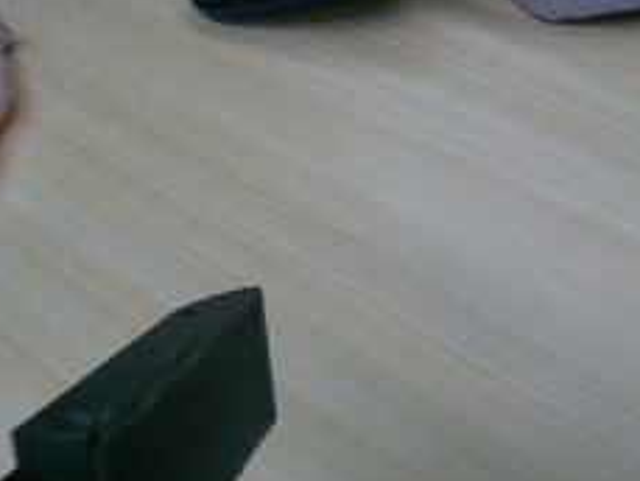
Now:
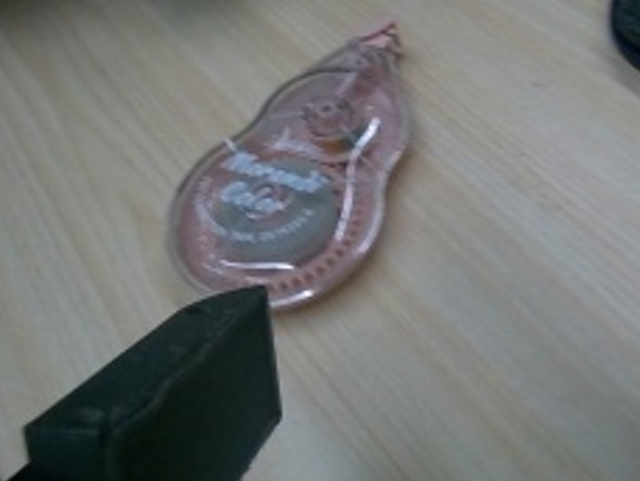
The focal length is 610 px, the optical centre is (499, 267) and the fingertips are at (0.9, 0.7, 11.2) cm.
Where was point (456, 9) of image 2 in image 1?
[67, 0]
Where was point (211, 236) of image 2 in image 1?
out of view
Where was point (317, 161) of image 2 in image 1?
out of view
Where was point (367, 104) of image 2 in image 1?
out of view
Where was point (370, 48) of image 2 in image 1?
out of view
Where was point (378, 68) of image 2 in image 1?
out of view
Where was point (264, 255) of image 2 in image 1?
out of view
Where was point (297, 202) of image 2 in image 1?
out of view
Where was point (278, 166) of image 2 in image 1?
out of view
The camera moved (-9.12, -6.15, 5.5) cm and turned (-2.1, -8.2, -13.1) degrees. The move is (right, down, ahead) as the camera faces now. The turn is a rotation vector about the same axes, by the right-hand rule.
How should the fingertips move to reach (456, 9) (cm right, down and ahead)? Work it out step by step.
Same point in image 1: (67, 0)
Lens distortion: small
With the camera's turn undone = (67, 0) rotated by (2.1, 8.2, 13.1) degrees = (247, -82)
Parallax in x = 247 - 456 = -209 px
Pixels from centre = 247 - 499 = -252 px
Depth = (focal length · move right - pixels from centre · move ahead) / parallax = (610 · (-9.12) - (-252) · 5.5) / (-209) = (-5563.2 - (-1386)) / (-209) = -4177.2 / (-209) = 20.0 cm
Right of the camera = (x - centre x) · depth / focal length = (456 - 499) · 20.0 / 610 = -1.4 cm
Down from the camera = (y - centre y) · depth / focal length = (9 - 267) · 20.0 / 610 = -8.5 cm
Offset = (right, down, depth) - fingertips = (-1.4, -8.5, 20.0) - (0.9, 0.7, 11.2) = (-2.3, -9.2, 8.8) cm
Would the fingertips close on that exact spot? no
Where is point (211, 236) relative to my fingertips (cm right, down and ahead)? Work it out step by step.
Same point in image 1: out of view, so can't triangulate
Depth ≈ 14.6 cm
Right of the camera = (x - centre x) · depth / focal length = (211 - 499) · 14.6 / 610 = -6.9 cm
Down from the camera = (y - centre y) · depth / focal length = (236 - 267) · 14.6 / 610 = -0.7 cm
Offset = (right, down, depth) - fingertips = (-6.9, -0.7, 14.6) - (0.9, 0.7, 11.2) = (-7.8, -1.4, 3.4) cm
Would the fingertips close on that exact spot? no
